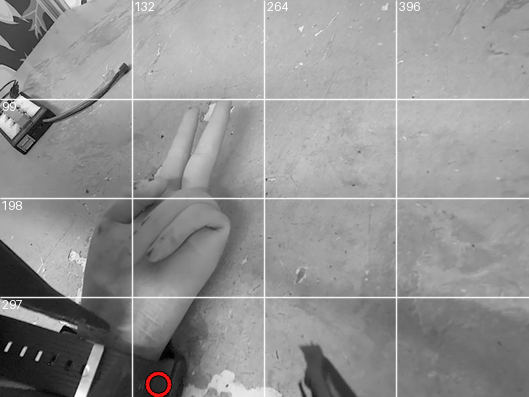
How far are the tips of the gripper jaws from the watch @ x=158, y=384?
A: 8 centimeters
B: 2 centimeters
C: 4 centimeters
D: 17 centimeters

A

